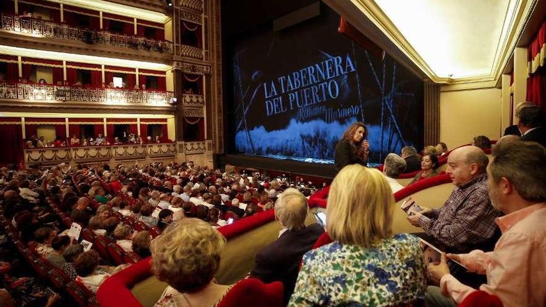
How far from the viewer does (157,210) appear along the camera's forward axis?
4.39 metres

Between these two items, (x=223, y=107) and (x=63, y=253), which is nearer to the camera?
(x=63, y=253)

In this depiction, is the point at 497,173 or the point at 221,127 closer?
the point at 497,173

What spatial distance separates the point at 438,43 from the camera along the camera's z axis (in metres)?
4.52

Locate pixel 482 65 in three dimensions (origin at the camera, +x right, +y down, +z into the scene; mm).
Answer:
(3834, -1613, 5988)

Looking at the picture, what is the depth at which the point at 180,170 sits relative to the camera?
33.0 ft

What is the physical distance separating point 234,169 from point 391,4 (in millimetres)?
11040

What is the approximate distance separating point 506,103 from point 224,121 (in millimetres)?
12265

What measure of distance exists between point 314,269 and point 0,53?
14.8 meters

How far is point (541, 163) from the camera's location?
3.45ft

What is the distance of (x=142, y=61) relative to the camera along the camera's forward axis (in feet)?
45.1

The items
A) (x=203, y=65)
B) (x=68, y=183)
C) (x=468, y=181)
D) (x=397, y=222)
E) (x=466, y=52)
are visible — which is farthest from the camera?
(x=203, y=65)

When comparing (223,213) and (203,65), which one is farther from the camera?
(203,65)

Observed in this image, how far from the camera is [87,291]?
2275 mm

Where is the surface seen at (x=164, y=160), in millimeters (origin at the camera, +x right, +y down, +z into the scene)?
(-4692, 321, 14094)

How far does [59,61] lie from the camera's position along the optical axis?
12.7 meters

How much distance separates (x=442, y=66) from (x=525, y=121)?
3.87 m

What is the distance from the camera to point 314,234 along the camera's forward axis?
1680 millimetres

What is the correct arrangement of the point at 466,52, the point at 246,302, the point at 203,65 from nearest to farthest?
the point at 246,302
the point at 466,52
the point at 203,65

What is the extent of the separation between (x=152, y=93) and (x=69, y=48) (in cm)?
333

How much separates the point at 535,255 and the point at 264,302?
33.2 inches

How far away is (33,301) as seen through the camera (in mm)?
2268

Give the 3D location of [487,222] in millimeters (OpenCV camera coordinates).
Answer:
(1025, 332, 1564)
